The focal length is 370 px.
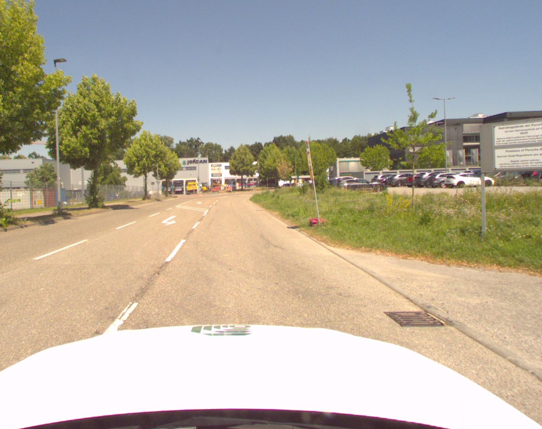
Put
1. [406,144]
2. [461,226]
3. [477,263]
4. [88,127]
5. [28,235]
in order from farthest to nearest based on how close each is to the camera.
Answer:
[88,127]
[406,144]
[28,235]
[461,226]
[477,263]

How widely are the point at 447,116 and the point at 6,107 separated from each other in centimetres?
4553

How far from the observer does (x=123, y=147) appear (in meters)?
26.0

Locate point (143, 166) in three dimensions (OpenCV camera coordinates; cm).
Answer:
(-1358, -492, 3681)

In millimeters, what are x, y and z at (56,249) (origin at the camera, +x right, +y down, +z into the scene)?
(-5476, 891, 8670)

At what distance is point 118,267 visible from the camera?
6742 millimetres

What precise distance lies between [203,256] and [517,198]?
1008 cm

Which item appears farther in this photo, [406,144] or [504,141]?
[406,144]

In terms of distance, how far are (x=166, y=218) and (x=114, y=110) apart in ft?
29.4

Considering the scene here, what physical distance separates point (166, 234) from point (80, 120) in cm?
1369

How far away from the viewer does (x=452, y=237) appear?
27.8 ft

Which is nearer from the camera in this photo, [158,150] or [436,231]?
[436,231]

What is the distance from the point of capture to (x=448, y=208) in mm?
12131

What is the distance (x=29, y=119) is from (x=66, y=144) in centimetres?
750

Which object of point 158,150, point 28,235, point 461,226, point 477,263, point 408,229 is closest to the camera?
point 477,263

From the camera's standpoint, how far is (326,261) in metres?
7.72

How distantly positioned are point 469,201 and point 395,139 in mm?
3332

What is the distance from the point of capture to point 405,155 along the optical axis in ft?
44.5

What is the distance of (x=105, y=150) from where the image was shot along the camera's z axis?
871 inches

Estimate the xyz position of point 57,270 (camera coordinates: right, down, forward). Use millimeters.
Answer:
(-4037, 1048, 6449)

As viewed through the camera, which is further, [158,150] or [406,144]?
[158,150]

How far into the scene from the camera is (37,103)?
1366 cm

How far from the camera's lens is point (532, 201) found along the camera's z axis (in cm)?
1173
